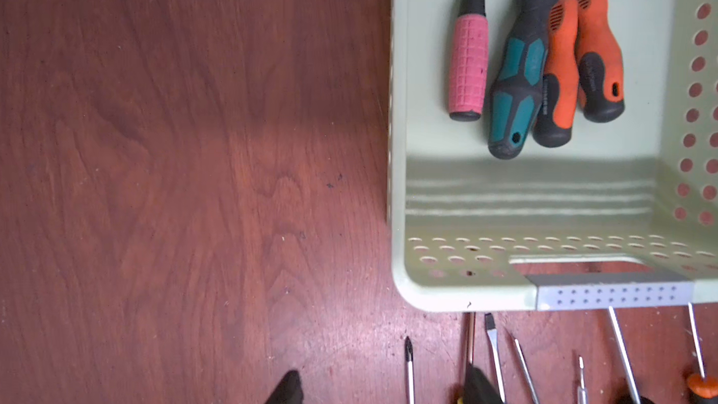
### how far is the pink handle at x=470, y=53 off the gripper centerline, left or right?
1.9 inches to the right to line up with the pink handle at x=470, y=53.

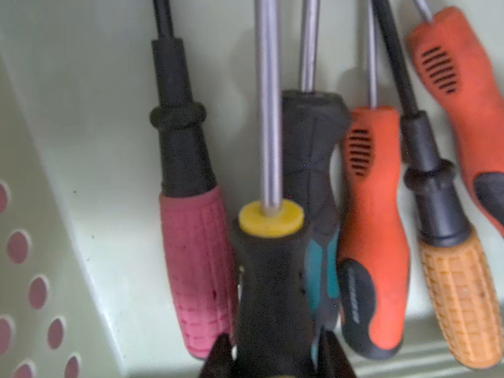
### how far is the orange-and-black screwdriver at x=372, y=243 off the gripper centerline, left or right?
1.2 inches to the right to line up with the orange-and-black screwdriver at x=372, y=243.

